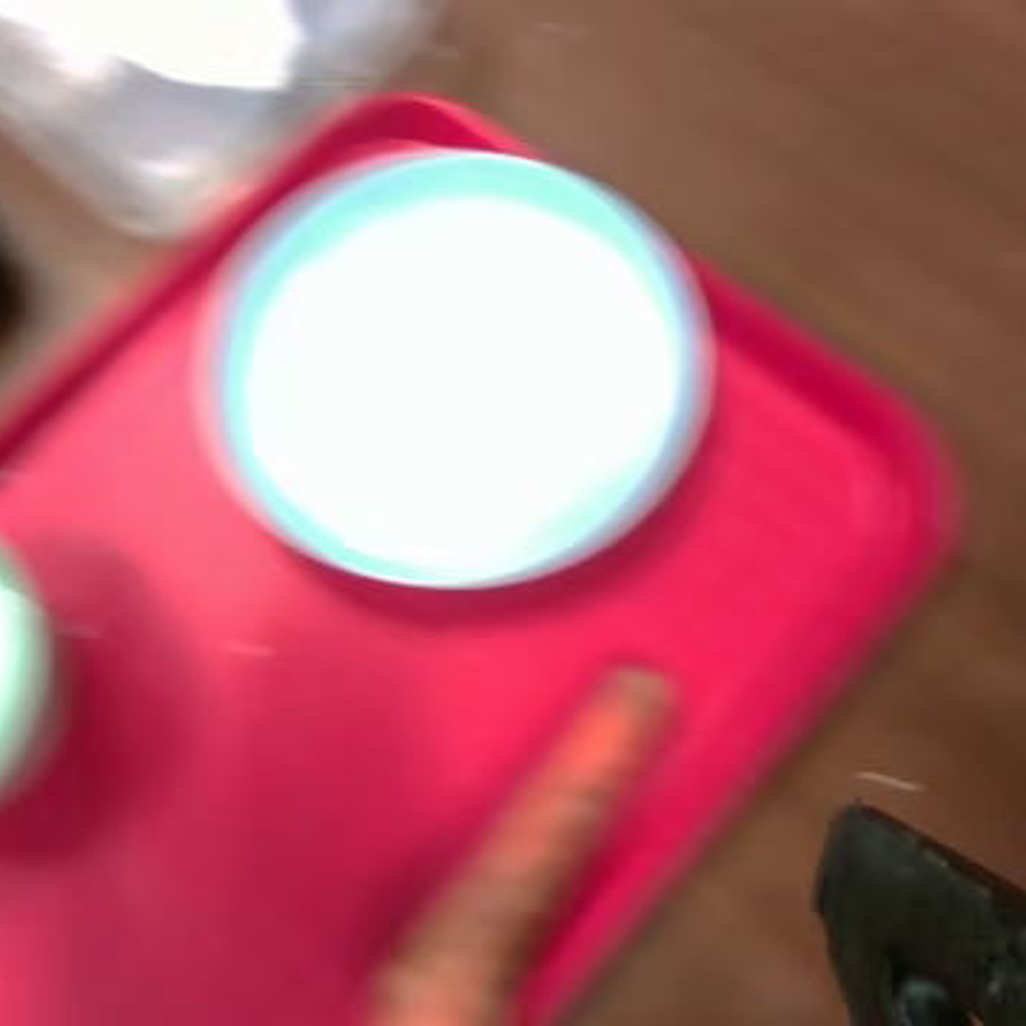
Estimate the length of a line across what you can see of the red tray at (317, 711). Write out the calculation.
True span ≈ 30.2 cm
Edge pixels: (39, 388), (639, 910)
Span in the image = √((639 − 39)² + (910 − 388)²) = 795 px
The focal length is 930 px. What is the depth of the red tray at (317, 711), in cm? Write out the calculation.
Depth = focal length × true span / span in the image = 930 × 30.2 / 795 = 35.3 cm
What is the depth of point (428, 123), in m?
0.405
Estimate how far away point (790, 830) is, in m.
0.305
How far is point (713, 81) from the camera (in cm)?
40.6
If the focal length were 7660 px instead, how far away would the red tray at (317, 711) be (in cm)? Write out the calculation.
Depth = focal length × true span / span in the image = 7660 × 30.2 / 795 = 291.0 cm
